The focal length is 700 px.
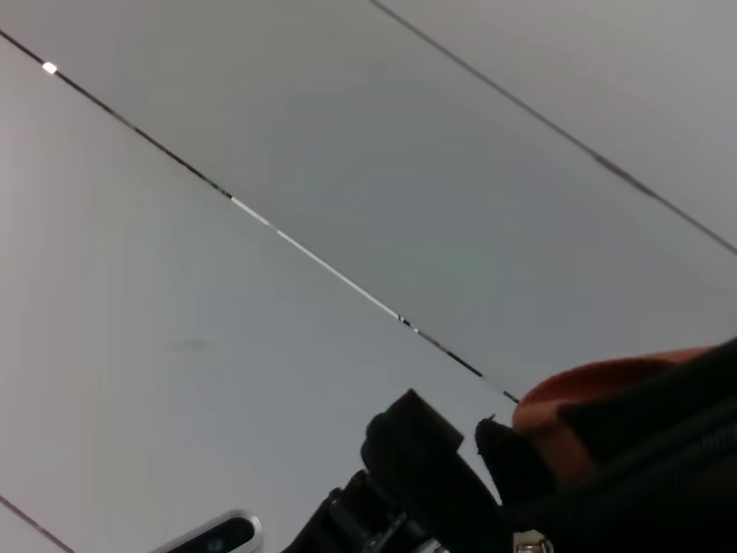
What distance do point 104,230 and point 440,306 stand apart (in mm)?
392

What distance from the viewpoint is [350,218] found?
730mm

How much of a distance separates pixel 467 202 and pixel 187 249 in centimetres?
36.6

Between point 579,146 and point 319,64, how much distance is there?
22.4 cm

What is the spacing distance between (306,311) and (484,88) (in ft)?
1.30

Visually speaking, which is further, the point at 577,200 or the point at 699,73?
the point at 577,200

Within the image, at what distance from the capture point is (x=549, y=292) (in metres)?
0.63

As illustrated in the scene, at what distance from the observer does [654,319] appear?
0.58 meters

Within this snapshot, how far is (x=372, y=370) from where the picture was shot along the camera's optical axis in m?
0.81

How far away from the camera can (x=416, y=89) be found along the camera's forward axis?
53.4cm

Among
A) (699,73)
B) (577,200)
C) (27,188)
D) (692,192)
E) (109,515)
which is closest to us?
(699,73)

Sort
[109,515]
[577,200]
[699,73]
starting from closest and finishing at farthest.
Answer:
1. [699,73]
2. [577,200]
3. [109,515]

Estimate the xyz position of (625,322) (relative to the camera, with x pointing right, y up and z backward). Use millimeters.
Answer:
(220, -40, -601)

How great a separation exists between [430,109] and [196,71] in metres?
0.27

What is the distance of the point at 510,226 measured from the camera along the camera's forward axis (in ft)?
1.94

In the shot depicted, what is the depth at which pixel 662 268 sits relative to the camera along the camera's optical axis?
0.53 m

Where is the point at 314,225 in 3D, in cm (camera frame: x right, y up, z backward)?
(-6.0, 5.7, -78.4)

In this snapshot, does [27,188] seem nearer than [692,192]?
No

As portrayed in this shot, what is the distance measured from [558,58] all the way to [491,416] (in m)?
0.47

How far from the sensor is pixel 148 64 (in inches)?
28.75

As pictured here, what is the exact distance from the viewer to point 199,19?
0.62m

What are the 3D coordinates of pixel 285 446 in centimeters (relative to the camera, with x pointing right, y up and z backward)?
(-9.0, -18.5, -76.3)

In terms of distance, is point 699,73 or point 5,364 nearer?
point 699,73
